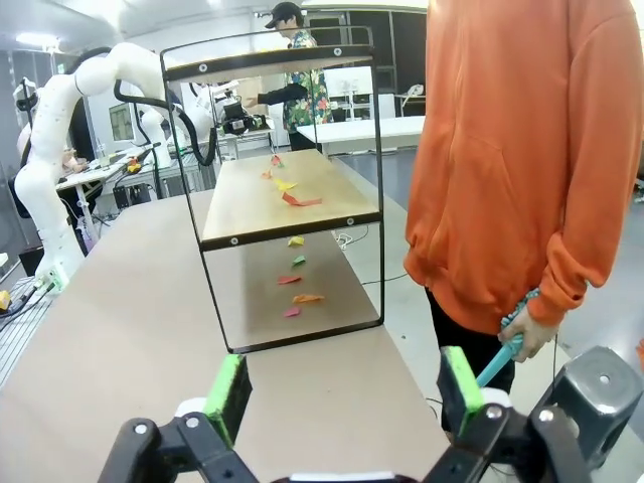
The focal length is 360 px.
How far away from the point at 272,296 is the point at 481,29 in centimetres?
52.8

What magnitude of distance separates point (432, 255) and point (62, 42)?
16.214 ft

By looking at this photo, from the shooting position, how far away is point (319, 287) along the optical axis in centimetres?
57.6

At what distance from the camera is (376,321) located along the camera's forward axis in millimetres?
472

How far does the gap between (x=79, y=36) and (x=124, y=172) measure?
275.2cm

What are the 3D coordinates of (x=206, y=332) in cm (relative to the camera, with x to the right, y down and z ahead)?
(-16.2, 12.0, 49.5)

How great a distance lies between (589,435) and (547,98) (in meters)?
0.885

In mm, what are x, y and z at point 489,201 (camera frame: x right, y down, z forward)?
(268, -74, 531)

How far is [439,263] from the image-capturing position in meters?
0.667

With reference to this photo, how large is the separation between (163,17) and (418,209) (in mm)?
4581

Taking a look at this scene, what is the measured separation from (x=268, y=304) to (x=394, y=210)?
259.6cm

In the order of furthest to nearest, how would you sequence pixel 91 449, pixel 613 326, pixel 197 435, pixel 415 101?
pixel 415 101 > pixel 613 326 > pixel 91 449 > pixel 197 435

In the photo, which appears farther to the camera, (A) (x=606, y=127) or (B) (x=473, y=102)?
(B) (x=473, y=102)

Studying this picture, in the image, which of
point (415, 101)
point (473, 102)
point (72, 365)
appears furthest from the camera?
point (415, 101)

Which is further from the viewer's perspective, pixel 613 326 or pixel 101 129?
pixel 101 129

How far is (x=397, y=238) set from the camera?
2564 millimetres

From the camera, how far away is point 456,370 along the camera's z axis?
4.63 inches

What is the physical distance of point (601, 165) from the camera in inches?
13.76

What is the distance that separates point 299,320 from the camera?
502 millimetres

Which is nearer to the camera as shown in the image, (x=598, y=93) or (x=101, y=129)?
(x=598, y=93)

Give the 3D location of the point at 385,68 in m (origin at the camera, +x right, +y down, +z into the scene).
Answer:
(1.162, -3.171, 5.822)

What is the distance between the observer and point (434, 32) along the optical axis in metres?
0.562

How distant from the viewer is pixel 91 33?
3.303 meters
